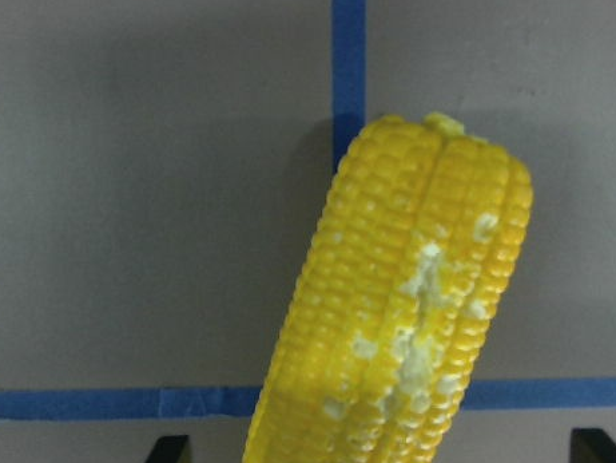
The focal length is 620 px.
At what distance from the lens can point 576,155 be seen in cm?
19.0

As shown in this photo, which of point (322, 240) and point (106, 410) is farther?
point (106, 410)

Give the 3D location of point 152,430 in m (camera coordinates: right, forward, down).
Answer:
(-0.049, 0.199, 0.063)

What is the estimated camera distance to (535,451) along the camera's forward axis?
7.92 inches

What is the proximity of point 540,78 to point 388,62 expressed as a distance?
47 mm

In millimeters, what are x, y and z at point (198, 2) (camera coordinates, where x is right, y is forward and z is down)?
(-32, 183, -68)

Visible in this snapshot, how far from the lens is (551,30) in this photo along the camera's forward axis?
185mm

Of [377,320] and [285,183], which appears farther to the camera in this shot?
[285,183]

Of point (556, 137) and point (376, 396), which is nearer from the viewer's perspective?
point (376, 396)

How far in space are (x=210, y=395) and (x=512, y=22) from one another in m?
0.148

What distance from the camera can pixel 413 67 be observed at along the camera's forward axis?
0.610 ft

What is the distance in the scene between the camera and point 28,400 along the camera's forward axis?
0.198 meters

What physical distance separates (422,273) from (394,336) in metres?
0.016

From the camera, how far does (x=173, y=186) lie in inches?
7.49

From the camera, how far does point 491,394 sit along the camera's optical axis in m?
0.199

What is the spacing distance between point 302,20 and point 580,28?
0.084 meters

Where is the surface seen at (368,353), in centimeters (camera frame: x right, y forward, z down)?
(1.4, 14.7, 2.9)

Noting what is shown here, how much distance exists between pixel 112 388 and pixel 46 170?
71mm

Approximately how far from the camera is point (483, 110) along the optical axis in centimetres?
18.8

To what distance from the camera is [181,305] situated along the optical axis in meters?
0.195

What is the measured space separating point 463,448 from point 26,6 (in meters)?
0.191
